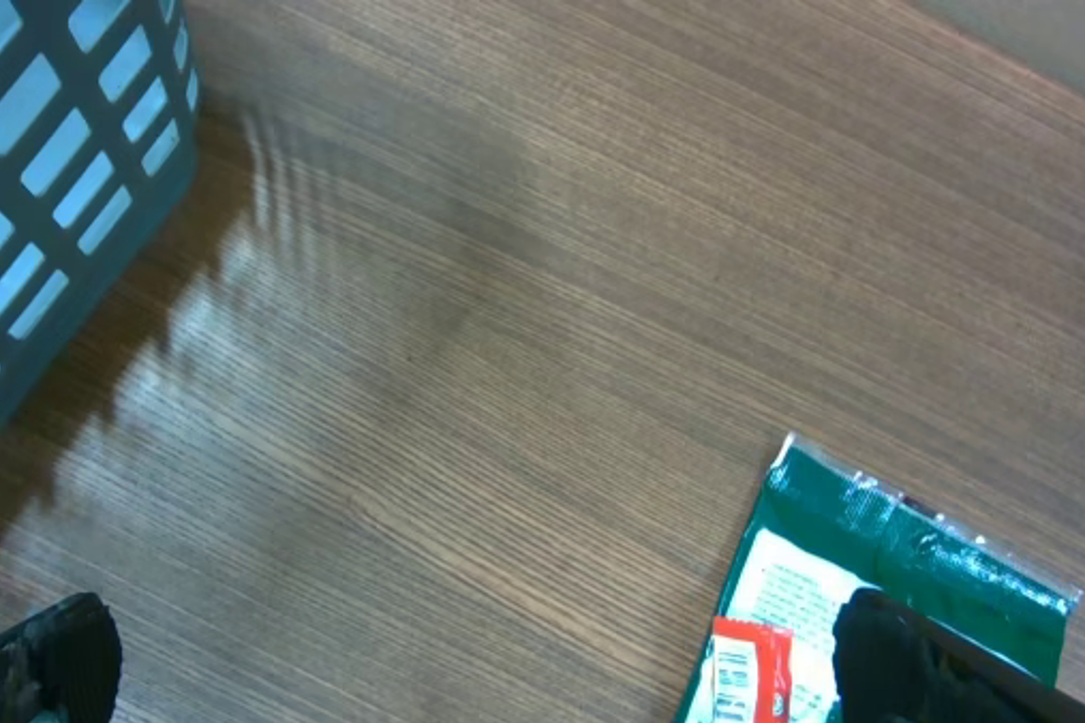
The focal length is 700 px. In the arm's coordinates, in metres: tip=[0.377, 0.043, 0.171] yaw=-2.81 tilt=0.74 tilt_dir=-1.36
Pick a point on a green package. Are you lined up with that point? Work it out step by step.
Green package: pixel (844, 535)
Where the gripper would land if it went straight down: (427, 602)
Offset right in the image ≈ 0.175 m
Offset up in the image ≈ 0.028 m
Image right, in the arm's axes = (cos(yaw), sin(yaw)) = (cos(-2.81), sin(-2.81)) = (-0.946, -0.326)
Image up, in the arm's axes = (-sin(yaw), cos(yaw)) = (0.326, -0.946)
Move = offset right * image right + offset up * image up = 0.175 * (-0.946, -0.326) + 0.028 * (0.326, -0.946) = (-0.156, -0.084) m
Goal = tip + move = (0.377, 0.043) + (-0.156, -0.084) = (0.221, -0.041) m
Length of the move = sqrt((-0.156)^2 + (-0.084)^2) = 0.177 m
Lined up (within 0.02 m)? 0.177 >= 0.02, so no
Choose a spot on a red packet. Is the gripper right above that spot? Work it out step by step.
Red packet: pixel (752, 683)
Where the gripper would land if it went straight down: (427, 602)
Offset right in the image ≈ 0.128 m
Offset up in the image ≈ -0.030 m
Image right, in the arm's axes = (cos(yaw), sin(yaw)) = (cos(-2.81), sin(-2.81)) = (-0.946, -0.326)
Image up, in the arm's axes = (-sin(yaw), cos(yaw)) = (0.326, -0.946)
Move = offset right * image right + offset up * image up = 0.128 * (-0.946, -0.326) + (-0.030) * (0.326, -0.946) = (-0.131, -0.013) m
Goal = tip + move = (0.377, 0.043) + (-0.131, -0.013) = (0.246, 0.030) m
Length of the move = sqrt((-0.131)^2 + (-0.013)^2) = 0.132 m
Lined up (within 0.02 m)? 0.132 >= 0.02, so no
